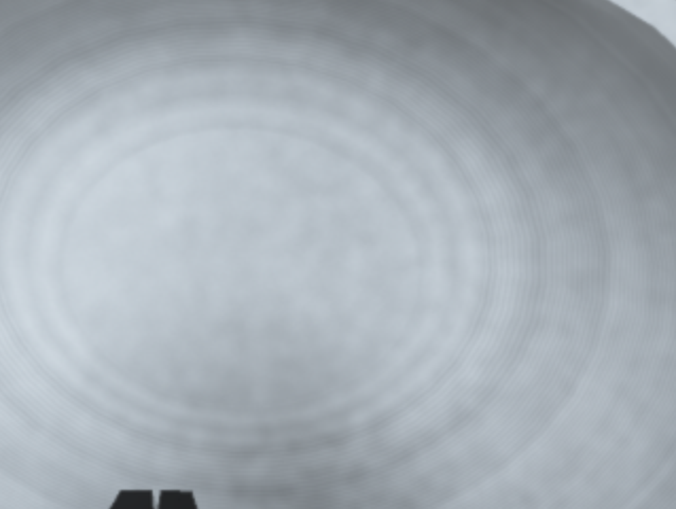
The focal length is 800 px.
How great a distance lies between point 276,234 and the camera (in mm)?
146

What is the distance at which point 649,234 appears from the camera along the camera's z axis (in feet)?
0.412

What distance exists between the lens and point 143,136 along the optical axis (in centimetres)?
13.2

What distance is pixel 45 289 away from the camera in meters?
0.150

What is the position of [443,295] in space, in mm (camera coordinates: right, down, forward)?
(20, 8, 156)

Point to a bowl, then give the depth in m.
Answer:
[248,264], 0.149 m

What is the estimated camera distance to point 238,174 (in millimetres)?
138

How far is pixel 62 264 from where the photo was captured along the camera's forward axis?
0.147 meters

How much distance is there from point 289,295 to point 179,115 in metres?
0.043

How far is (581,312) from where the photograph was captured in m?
0.145

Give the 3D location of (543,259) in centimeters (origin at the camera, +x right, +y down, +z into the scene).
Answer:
(3.6, 0.1, 14.4)

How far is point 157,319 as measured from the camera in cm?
15.6
